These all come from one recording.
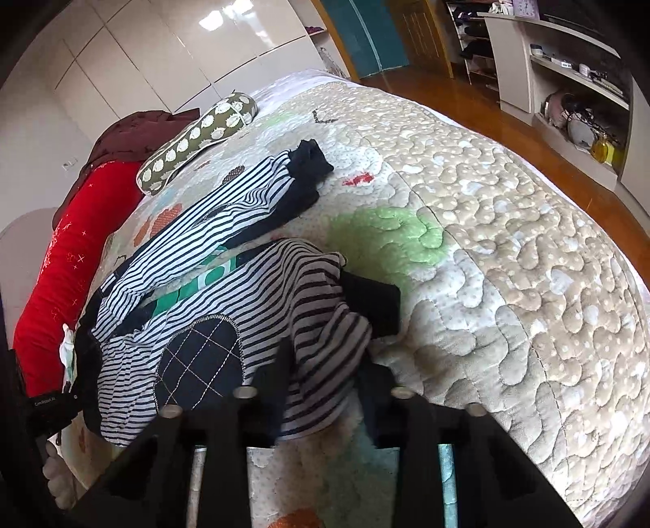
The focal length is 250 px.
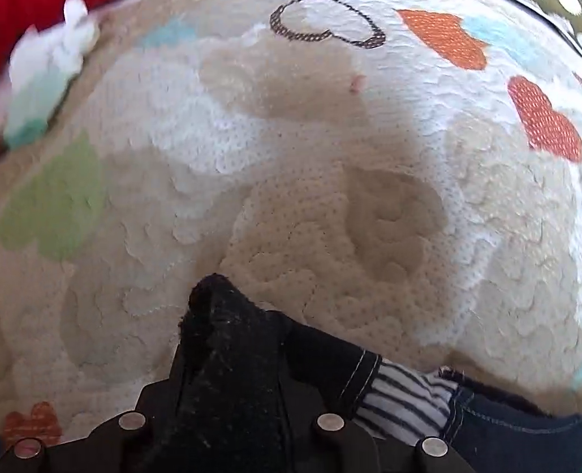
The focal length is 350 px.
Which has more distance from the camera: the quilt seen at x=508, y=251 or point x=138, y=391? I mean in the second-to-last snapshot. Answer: point x=138, y=391
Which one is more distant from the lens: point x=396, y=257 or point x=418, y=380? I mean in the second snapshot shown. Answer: point x=396, y=257
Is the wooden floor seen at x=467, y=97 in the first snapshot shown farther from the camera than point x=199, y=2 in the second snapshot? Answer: yes
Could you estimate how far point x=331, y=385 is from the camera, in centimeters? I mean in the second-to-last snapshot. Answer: 10.0 centimetres
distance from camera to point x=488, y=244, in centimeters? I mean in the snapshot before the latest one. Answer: 12.1 centimetres
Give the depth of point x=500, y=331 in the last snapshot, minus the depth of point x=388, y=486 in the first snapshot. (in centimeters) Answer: 5.5 centimetres
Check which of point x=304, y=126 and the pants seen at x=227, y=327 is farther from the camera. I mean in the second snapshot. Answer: point x=304, y=126
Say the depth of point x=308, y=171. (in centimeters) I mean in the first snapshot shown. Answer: 18.7 centimetres
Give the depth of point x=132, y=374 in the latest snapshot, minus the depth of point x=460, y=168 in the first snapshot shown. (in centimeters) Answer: -4.1 centimetres
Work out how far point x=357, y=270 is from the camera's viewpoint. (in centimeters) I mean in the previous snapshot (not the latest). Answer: 14.8 centimetres
